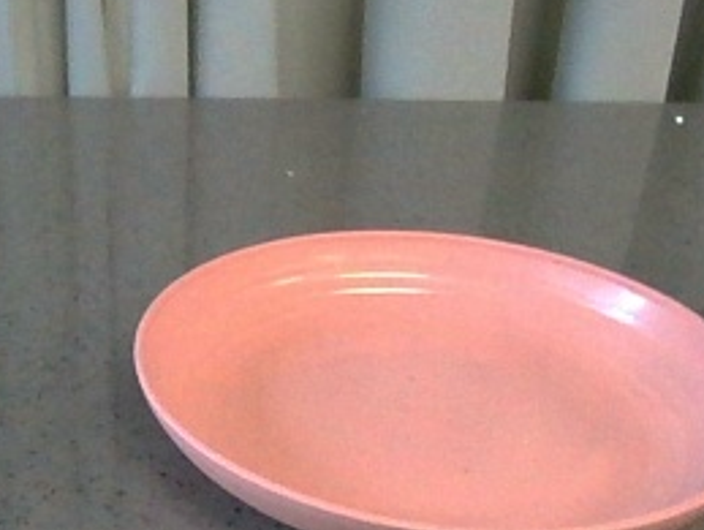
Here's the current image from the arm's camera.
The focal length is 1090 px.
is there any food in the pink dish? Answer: no, it's empty
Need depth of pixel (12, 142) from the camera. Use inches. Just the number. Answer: 24.4
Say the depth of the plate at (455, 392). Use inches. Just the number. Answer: 14.7
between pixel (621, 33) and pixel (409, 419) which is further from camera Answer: pixel (621, 33)
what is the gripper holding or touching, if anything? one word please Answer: nothing
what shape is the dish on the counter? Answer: round and shallow
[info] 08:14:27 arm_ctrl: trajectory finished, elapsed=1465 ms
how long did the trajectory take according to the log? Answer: the trajectory took 1465 ms.
